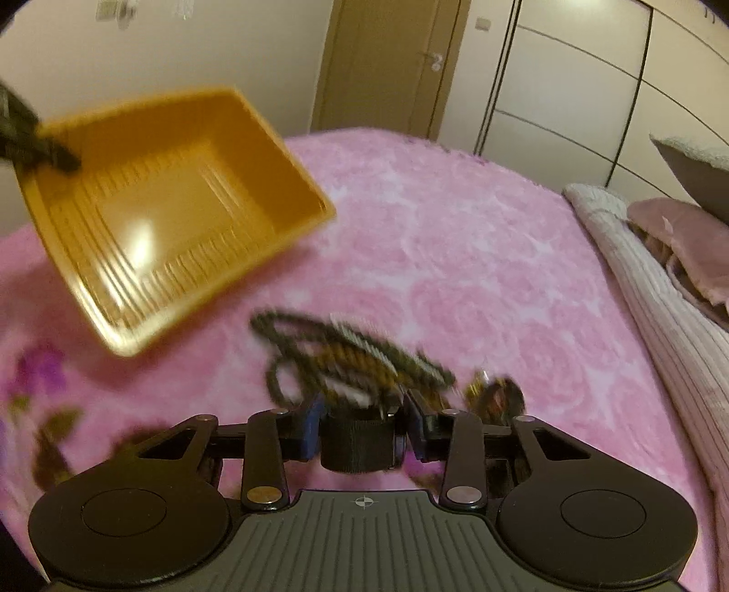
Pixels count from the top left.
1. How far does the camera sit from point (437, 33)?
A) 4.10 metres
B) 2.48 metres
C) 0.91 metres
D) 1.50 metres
D)
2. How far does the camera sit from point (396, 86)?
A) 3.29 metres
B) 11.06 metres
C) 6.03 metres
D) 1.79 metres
D)
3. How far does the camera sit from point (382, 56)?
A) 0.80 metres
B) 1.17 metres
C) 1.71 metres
C)
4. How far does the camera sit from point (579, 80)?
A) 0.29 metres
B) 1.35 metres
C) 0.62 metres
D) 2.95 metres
B)
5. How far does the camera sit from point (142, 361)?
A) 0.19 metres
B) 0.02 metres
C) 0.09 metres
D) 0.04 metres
A)
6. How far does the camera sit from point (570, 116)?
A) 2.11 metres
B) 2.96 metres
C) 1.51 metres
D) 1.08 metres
C)
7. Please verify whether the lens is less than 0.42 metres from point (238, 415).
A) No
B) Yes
B)
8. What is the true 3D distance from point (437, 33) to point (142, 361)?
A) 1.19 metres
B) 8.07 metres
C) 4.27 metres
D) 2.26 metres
D)
